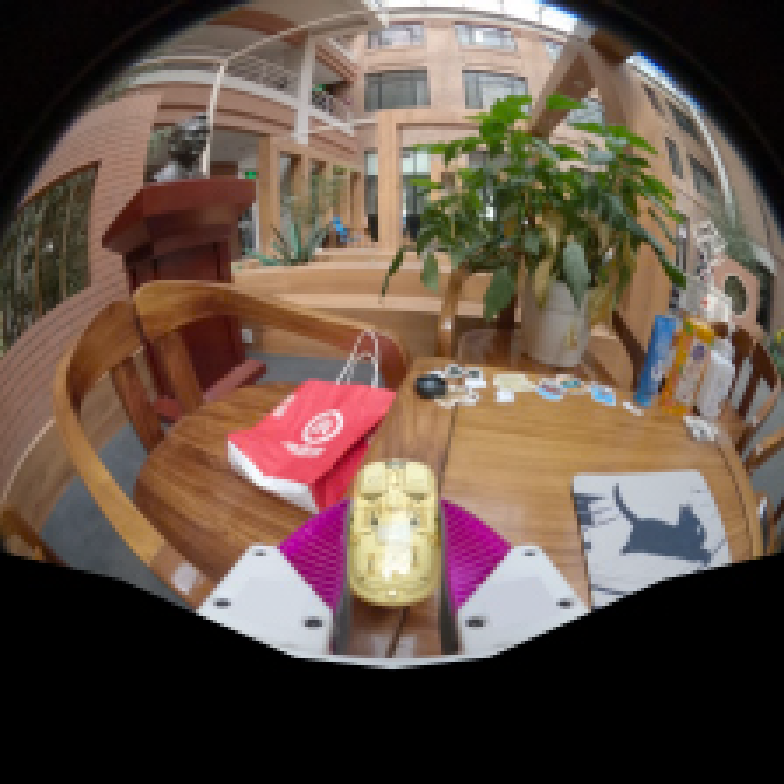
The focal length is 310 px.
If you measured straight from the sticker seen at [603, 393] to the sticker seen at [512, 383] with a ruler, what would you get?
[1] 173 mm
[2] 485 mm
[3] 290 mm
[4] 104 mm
1
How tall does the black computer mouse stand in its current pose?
23 mm
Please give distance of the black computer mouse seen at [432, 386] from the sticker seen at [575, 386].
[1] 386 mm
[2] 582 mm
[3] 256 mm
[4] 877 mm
3
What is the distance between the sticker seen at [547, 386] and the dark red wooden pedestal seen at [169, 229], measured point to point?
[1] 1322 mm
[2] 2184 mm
1
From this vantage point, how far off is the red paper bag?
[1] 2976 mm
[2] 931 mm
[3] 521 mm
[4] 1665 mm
3
